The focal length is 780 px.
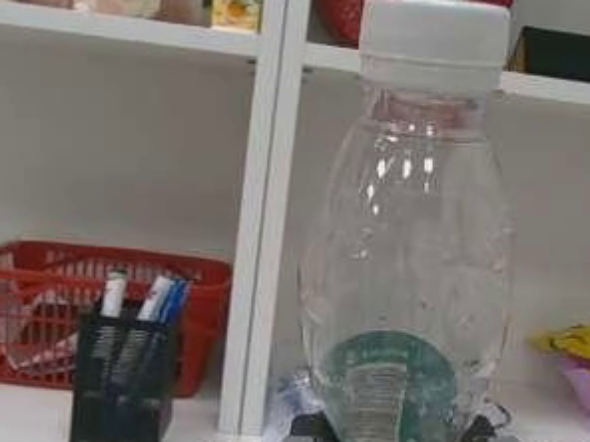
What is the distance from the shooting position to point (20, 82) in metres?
0.881

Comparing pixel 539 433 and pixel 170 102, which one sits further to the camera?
pixel 170 102

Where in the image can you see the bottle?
(403,295)

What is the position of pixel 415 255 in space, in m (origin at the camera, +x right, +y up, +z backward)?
(0.024, -0.007, -0.156)

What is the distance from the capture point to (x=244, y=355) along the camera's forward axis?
2.227 feet

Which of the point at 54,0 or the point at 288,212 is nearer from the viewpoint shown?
the point at 54,0

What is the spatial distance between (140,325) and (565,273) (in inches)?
21.31

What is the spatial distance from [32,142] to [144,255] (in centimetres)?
17.5

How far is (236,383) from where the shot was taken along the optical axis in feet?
2.231

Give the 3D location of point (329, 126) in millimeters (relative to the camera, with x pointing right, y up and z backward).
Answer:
(41, 107, -895)

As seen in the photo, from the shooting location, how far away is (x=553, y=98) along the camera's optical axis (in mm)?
662

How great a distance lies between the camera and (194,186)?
2.952ft

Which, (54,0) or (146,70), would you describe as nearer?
(54,0)

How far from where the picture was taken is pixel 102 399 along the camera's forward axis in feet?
2.057

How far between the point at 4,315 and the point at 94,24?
0.283m

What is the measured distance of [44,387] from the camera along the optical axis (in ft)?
2.471

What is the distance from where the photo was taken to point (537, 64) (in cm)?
79.6

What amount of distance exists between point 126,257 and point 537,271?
0.482 meters
